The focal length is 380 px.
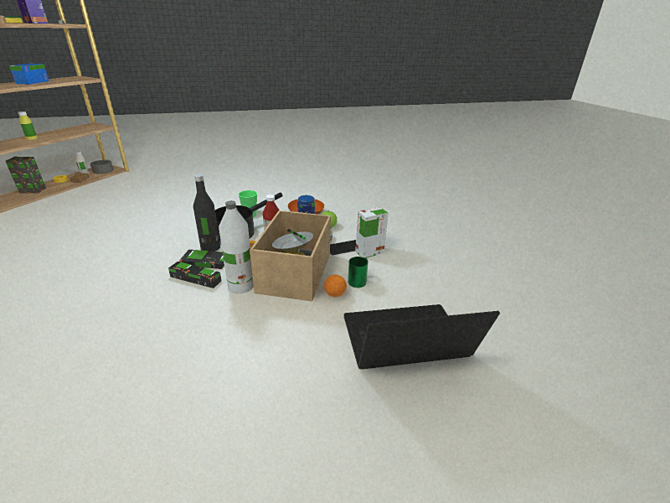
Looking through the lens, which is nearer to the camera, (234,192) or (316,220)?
(316,220)

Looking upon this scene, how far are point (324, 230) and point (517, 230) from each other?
3.140 ft

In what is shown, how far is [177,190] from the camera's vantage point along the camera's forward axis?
6.554 ft

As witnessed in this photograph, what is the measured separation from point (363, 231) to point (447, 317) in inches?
23.59

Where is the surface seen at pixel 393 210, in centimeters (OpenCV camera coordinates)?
(28.7, -20.0, 185.5)

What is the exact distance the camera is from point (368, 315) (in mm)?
1164

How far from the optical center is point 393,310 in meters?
1.19

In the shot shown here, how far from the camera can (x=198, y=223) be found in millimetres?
1417

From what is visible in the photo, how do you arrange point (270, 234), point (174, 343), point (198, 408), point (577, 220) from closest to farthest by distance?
point (198, 408), point (174, 343), point (270, 234), point (577, 220)

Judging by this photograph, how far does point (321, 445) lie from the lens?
2.672 feet

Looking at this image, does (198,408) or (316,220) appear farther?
(316,220)

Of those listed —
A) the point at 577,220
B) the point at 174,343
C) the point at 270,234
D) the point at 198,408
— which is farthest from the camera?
the point at 577,220

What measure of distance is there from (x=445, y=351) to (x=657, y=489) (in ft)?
1.57

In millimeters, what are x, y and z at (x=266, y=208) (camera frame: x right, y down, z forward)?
(-259, -164, 1431)

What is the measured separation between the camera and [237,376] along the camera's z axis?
3.167 ft

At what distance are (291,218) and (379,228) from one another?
1.113 feet

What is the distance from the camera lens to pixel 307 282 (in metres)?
1.20

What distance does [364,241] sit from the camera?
1.43m

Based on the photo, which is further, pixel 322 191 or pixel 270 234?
pixel 322 191

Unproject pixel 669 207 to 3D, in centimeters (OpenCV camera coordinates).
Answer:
(176.3, -23.2, 198.5)

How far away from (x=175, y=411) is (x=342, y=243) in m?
0.88

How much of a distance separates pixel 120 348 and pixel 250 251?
1.464ft

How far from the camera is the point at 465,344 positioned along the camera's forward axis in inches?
38.91
